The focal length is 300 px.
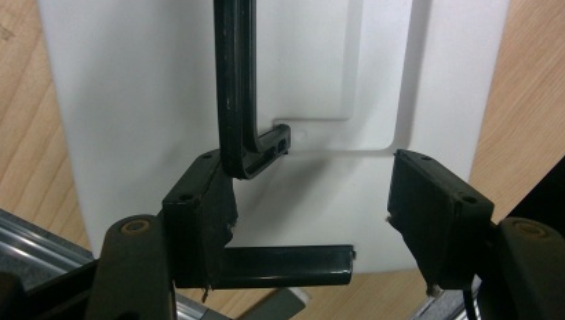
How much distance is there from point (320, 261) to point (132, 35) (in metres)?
0.123

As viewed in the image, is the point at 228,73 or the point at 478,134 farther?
the point at 478,134

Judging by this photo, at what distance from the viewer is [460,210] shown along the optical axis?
68 millimetres

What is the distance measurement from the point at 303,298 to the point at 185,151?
11.7 centimetres

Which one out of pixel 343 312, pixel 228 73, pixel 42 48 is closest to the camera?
pixel 228 73

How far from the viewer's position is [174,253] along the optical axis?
0.074 meters

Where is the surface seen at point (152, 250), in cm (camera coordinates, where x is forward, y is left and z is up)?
(6.4, 2.8, -1.9)

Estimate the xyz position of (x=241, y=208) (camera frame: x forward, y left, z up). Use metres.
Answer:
(0.137, 0.018, -0.022)

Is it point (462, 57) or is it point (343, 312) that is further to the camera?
point (343, 312)

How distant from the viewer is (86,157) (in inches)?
4.83

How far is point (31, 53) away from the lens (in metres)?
0.134

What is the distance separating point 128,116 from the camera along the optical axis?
0.393 ft

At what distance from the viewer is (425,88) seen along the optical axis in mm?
124

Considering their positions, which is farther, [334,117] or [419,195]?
[334,117]

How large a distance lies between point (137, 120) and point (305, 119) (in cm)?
6.8

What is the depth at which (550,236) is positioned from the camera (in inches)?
2.52

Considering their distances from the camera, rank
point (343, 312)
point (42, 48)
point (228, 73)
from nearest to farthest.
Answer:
point (228, 73)
point (42, 48)
point (343, 312)

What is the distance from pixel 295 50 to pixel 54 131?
0.401 feet

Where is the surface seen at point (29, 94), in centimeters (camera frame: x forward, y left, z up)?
(13.9, 11.7, 3.0)

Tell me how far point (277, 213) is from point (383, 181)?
0.166 ft

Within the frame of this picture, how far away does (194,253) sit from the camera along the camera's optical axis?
73mm

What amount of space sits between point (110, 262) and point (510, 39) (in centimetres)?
18.7

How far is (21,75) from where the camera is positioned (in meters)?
0.137
